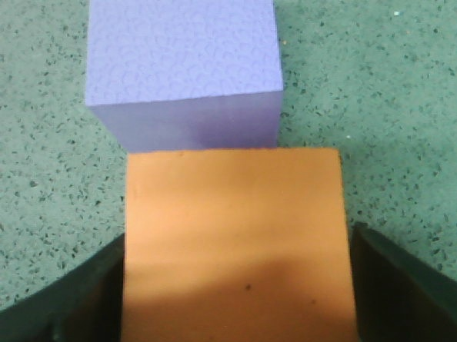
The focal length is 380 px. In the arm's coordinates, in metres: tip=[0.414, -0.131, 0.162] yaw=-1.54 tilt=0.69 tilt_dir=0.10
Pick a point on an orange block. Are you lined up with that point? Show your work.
Orange block: pixel (238, 282)
Where the gripper would land if it went straight down: (245, 276)
Gap right in the picture ≈ -0.001 m
Gap up in the picture ≈ -0.003 m
Picture right, in the arm's axes = (cos(yaw), sin(yaw)) = (cos(-1.54), sin(-1.54)) = (0.031, -1.000)
Picture up, in the arm's axes = (-sin(yaw), cos(yaw)) = (1.000, 0.031)
Move = gap right × picture right + gap up × picture up = -0.001 × (0.031, -1.000) + (-0.003) × (1.000, 0.031) = (-0.003, 0.001) m
Goal = tip + move = (0.414, -0.131) + (-0.003, 0.001) = (0.411, -0.130) m
Distance to move = √((-0.003)² + 0.001²) = 0.003 m
Lined up (within 0.02 m)? 0.003 < 0.02, so yes
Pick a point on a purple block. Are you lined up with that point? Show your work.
Purple block: pixel (185, 73)
Where the gripper would land if it went straight down: (245, 276)
Gap right in the picture ≈ -0.019 m
Gap up in the picture ≈ 0.058 m
Picture right, in the arm's axes = (cos(yaw), sin(yaw)) = (cos(-1.54), sin(-1.54)) = (0.031, -1.000)
Picture up, in the arm's axes = (-sin(yaw), cos(yaw)) = (1.000, 0.031)
Move = gap right × picture right + gap up × picture up = -0.019 × (0.031, -1.000) + 0.058 × (1.000, 0.031) = (0.057, 0.021) m
Goal = tip + move = (0.414, -0.131) + (0.057, 0.021) = (0.471, -0.110) m
Distance to move = √(0.057² + 0.021²) = 0.061 m
Lined up (within 0.02 m)? 0.061 ≥ 0.02, so no
